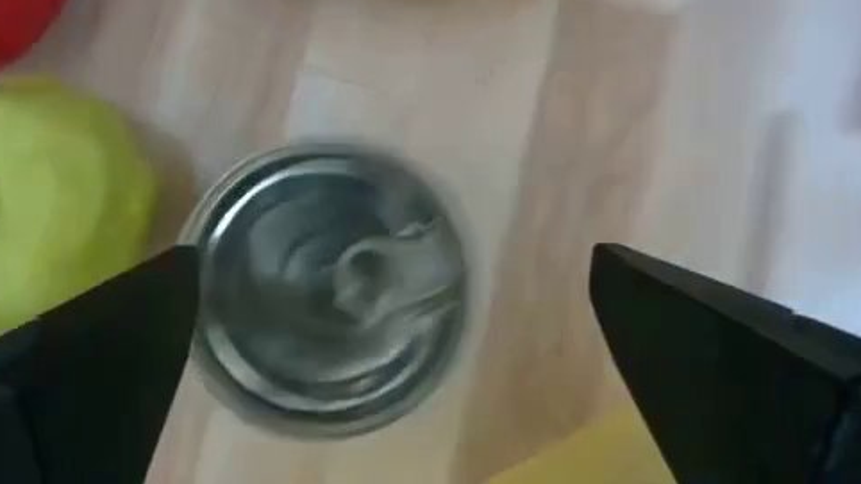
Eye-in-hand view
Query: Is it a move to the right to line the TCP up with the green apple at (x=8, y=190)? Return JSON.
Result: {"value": false}
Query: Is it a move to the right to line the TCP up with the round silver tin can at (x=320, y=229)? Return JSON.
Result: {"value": false}
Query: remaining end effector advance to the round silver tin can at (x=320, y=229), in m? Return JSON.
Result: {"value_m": 0.051}
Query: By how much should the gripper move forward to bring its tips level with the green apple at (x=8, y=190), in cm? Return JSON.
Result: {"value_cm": 3.1}
